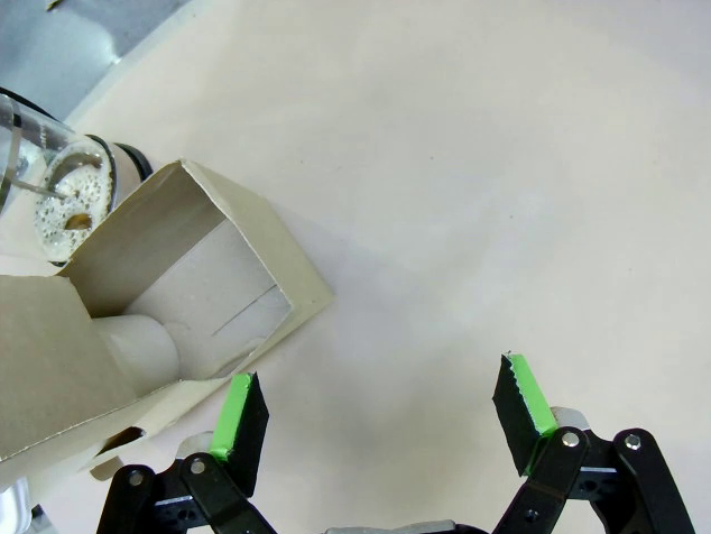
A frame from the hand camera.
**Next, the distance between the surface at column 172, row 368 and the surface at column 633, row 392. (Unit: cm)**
30.8

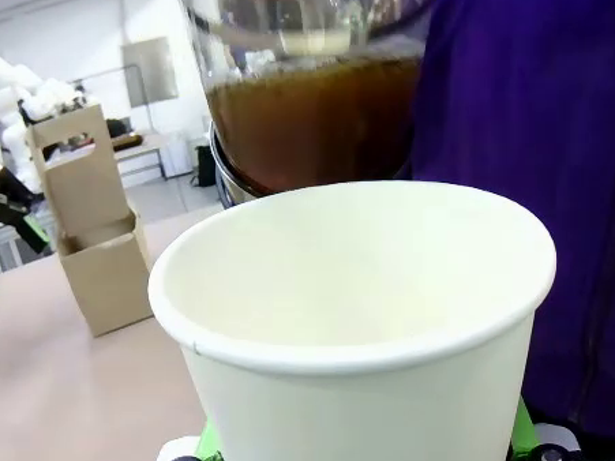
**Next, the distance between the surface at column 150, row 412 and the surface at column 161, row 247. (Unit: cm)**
39.1

